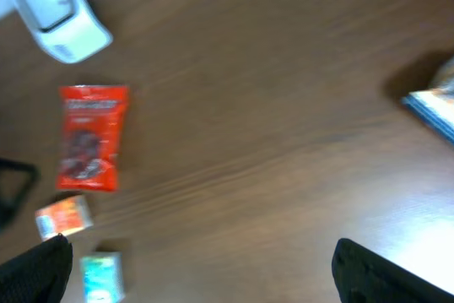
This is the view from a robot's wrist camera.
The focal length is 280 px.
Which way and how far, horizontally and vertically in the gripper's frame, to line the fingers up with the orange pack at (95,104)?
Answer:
Aligning the claw with the orange pack at (95,104) in the gripper's own frame takes 6.5 inches left and 1.5 inches down.
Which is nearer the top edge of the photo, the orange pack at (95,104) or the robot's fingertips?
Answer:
The orange pack at (95,104) is closer to the top edge than the robot's fingertips.
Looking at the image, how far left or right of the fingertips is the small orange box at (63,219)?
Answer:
Measured sideways from the fingers, the position of the small orange box at (63,219) is 8.6 inches left.
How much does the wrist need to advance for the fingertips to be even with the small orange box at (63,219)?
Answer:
Looking down the gripper's axis, the fingertips are behind the small orange box at (63,219) by 10.8 inches.
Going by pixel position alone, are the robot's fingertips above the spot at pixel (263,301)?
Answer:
Yes.
